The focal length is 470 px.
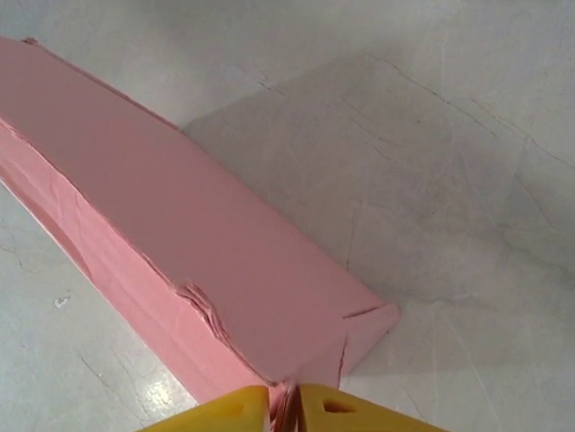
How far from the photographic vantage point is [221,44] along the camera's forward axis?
10.23 inches

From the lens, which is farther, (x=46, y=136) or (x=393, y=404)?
(x=393, y=404)

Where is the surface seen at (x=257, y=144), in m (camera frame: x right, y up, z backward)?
(-0.016, 0.037, -0.243)

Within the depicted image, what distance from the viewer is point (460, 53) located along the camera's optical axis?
8.68 inches

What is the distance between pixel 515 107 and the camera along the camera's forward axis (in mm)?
209

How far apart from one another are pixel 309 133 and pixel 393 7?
7.4 cm

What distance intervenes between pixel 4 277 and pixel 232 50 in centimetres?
19.3

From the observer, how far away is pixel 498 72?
0.702 feet

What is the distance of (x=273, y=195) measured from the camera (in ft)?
0.770

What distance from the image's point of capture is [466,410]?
0.632 ft

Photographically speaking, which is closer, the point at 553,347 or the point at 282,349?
the point at 282,349

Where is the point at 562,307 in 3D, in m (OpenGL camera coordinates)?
(0.112, -0.037, -0.190)

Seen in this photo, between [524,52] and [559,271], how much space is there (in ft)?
0.322

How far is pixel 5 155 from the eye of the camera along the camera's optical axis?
0.488ft

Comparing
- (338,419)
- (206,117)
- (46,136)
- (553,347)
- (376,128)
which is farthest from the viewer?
(206,117)

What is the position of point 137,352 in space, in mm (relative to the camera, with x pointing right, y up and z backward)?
(-80, -72, -242)

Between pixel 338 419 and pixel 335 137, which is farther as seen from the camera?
pixel 335 137

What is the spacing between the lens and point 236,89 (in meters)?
0.252

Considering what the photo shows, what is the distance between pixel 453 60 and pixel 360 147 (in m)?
0.058

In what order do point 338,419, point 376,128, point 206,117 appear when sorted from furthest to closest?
1. point 206,117
2. point 376,128
3. point 338,419

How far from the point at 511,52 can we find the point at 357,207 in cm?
9.7

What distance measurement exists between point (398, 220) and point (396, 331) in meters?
0.050

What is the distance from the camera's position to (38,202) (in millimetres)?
142
